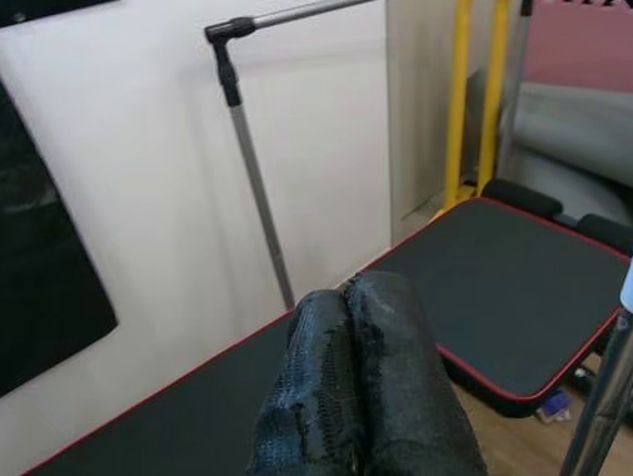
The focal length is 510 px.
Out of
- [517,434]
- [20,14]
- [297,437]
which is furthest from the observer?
[517,434]

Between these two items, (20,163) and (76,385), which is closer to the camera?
(20,163)

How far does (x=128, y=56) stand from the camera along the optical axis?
669mm

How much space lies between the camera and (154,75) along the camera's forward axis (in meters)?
0.703

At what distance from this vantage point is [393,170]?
1157mm

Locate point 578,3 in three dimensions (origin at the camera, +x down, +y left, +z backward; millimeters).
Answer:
(-568, -634, -1190)

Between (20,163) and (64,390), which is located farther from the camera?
(64,390)

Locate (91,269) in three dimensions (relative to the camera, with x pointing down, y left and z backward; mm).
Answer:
(43, 309, -702)

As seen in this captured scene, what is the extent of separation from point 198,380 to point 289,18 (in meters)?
0.493

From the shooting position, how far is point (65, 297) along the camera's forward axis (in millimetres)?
687

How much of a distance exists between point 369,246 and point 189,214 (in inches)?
19.85

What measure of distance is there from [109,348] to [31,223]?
0.915 feet

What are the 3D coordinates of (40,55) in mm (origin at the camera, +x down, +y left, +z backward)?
(-217, 328, -593)

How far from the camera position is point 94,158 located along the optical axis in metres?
0.687

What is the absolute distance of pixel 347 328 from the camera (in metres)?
0.084

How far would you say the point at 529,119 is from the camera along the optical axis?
1124 millimetres

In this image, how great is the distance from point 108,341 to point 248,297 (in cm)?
27.2

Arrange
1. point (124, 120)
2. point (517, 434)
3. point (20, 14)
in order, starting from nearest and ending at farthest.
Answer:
point (20, 14), point (124, 120), point (517, 434)

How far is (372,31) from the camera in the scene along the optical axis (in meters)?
0.949

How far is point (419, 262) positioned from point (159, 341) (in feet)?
1.570

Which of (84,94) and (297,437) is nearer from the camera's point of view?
(297,437)

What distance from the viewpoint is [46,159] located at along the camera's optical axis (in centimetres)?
64.2

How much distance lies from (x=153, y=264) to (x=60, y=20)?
0.380 meters
